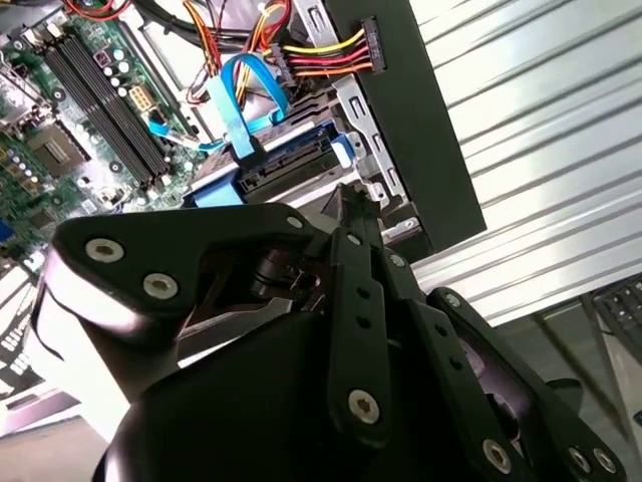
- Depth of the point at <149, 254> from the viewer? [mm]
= 76
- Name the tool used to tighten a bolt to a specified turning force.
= A torque wrench
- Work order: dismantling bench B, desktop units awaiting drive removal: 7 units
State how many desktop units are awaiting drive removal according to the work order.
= 7 units
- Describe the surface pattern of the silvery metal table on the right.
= It has long, straight parallel grooves running across it.
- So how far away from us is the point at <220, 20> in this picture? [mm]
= 307
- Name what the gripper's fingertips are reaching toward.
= The drive bay of an open computer
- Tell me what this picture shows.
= A black robotic gripper reaches into an open desktop computer with exposed circuitry and cables, resting on a grooved metal surface.
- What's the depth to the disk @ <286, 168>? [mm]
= 246
